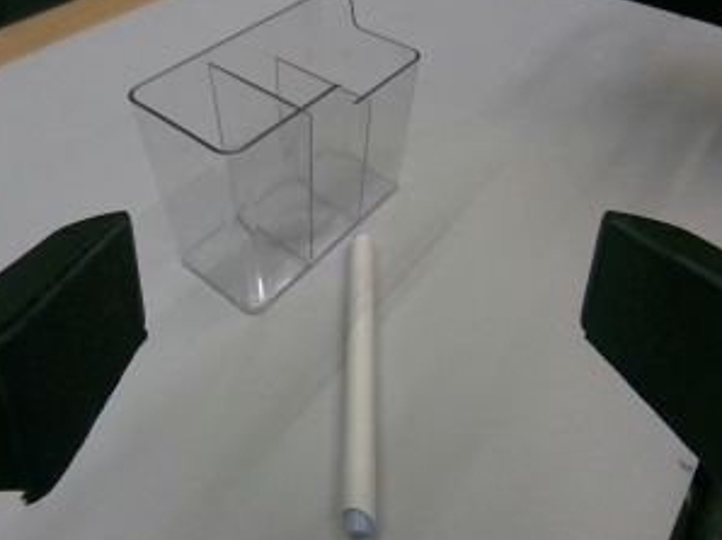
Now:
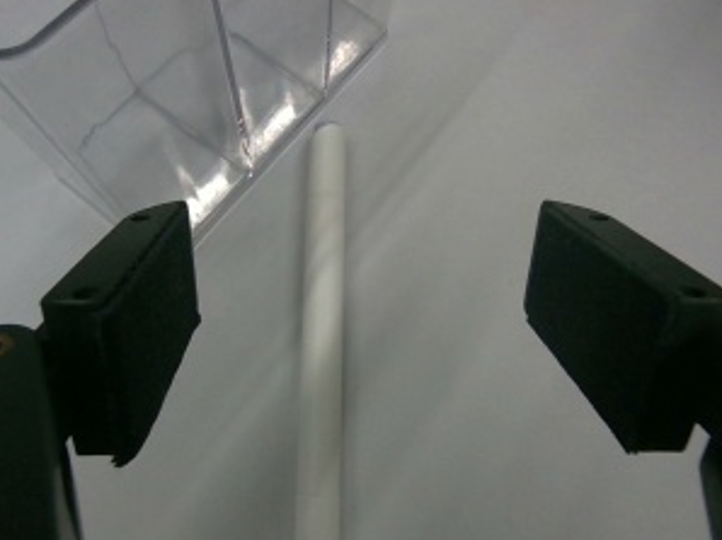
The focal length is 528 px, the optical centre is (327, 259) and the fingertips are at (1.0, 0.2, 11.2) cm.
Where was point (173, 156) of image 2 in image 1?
[257, 254]
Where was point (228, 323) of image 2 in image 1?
[294, 355]
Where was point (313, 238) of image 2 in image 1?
[353, 297]
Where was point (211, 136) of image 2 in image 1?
[287, 242]
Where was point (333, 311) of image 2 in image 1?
[368, 342]
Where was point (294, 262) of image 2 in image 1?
[340, 317]
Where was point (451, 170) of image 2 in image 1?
[445, 265]
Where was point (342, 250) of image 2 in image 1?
[373, 307]
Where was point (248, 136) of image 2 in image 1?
[311, 241]
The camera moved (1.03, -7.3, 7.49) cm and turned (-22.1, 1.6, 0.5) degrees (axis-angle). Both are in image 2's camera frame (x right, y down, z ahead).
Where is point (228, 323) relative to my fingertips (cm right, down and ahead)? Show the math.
Same point in image 1: (294, 355)
Lens distortion: small
Without the rotation = (294, 355) rotated by (22.1, -1.6, -0.5) degrees = (279, 149)
Parallax in y = 149 − 323 = -174 px
Pixels from centre = 149 − 259 = -110 px
Depth = (focal length × move down − pixels from centre × move ahead) ÷ parallax = (528 × (-7.3) − (-110) × 7.49) ÷ (-174) = (-3854.4 − (-823.9)) ÷ (-174) = -3030.5 ÷ (-174) = 17.4 cm
Right of the camera = (x − centre x) × depth ÷ focal length = (228 − 327) × 17.4 ÷ 528 = -3.3 cm
Down from the camera = (y − centre y) × depth ÷ focal length = (323 − 259) × 17.4 ÷ 528 = 2.1 cm
Offset = (right, down, depth) − fingertips = (-3.3, 2.1, 17.4) − (1.0, 0.2, 11.2) = (-4.3, 1.9, 6.2) cm
Between the fingers? no
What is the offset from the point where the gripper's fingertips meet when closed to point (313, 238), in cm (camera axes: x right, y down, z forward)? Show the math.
Same point in image 1: (353, 297)
Lens distortion: small
Without the rotation = (353, 297) rotated by (22.1, -1.6, -0.5) degrees = (338, 87)
Parallax in y = 87 − 238 = -151 px
Pixels from centre = 87 − 259 = -172 px
Depth = (focal length × move down − pixels from centre × move ahead) ÷ parallax = (528 × (-7.3) − (-172) × 7.49) ÷ (-151) = (-3854.4 − (-1288.28)) ÷ (-151) = -2566.12 ÷ (-151) = 17.0 cm
Right of the camera = (x − centre x) × depth ÷ focal length = (313 − 327) × 17.0 ÷ 528 = -0.5 cm
Down from the camera = (y − centre y) × depth ÷ focal length = (238 − 259) × 17.0 ÷ 528 = -0.7 cm
Offset = (right, down, depth) − fingertips = (-0.5, -0.7, 17.0) − (1.0, 0.2, 11.2) = (-1.5, -0.9, 5.8) cm
Between the fingers? no
